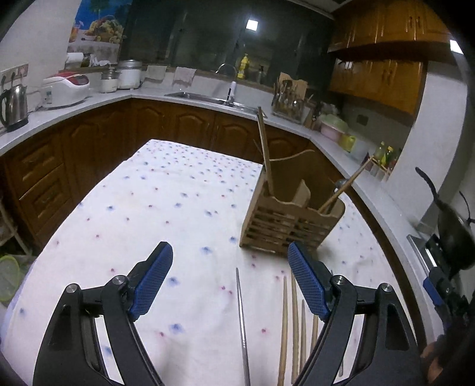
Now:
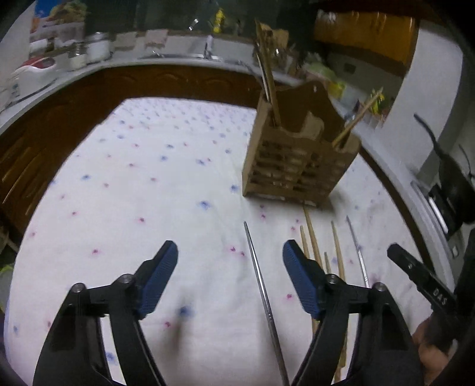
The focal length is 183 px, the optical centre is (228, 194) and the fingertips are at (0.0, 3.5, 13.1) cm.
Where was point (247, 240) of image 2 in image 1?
[236, 282]
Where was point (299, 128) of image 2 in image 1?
[293, 194]
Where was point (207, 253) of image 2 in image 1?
[202, 288]
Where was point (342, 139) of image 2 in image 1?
[330, 204]
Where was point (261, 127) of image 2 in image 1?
[258, 195]
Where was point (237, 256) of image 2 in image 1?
[226, 293]
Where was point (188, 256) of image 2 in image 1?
[187, 289]
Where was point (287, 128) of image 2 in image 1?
[278, 198]
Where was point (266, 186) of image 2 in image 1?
[259, 241]
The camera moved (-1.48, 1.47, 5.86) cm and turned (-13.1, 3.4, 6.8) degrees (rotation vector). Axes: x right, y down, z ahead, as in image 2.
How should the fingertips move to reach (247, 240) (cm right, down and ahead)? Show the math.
In image 1: (236, 282)
Lens distortion: too large to triangulate
Depth: about 22.1 cm
Right of the camera = (x - centre x) * depth / focal length = (247 - 228) * 22.1 / 183 = 2.3 cm
Down from the camera = (y - centre y) * depth / focal length = (240 - 194) * 22.1 / 183 = 5.6 cm
Offset = (right, down, depth) - fingertips = (2.3, 5.6, 22.1) - (0.0, 3.5, 13.1) = (2.3, 2.1, 9.0) cm
Between the fingers? no
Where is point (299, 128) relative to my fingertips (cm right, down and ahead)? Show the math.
In image 1: (293, 194)
Lens distortion: too large to triangulate
Depth: about 24.9 cm
Right of the camera: about 10.7 cm
Down from the camera: about -10.0 cm
Offset = (right, down, depth) - fingertips = (10.7, -10.0, 24.9) - (0.0, 3.5, 13.1) = (10.7, -13.5, 11.8) cm
Between the fingers? no
